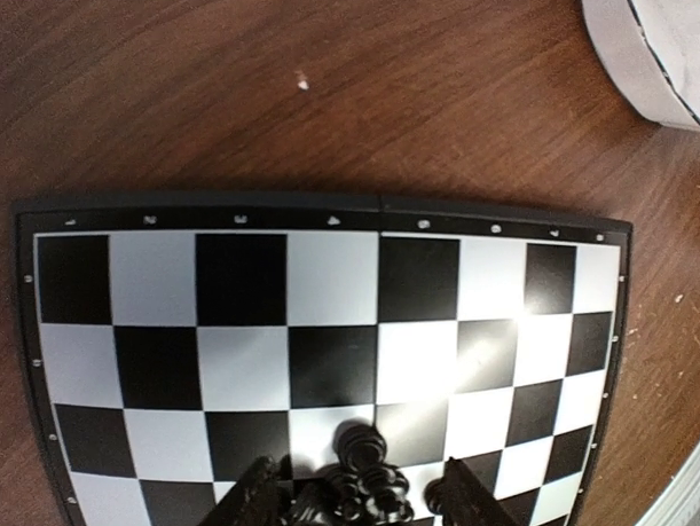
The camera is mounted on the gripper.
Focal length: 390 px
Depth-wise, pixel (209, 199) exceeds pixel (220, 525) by 6.3 centimeters.
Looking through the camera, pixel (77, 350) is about 11.4 centimeters away.
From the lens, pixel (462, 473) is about 7.9 centimeters away.
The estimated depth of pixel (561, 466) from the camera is 16.6 centimeters.
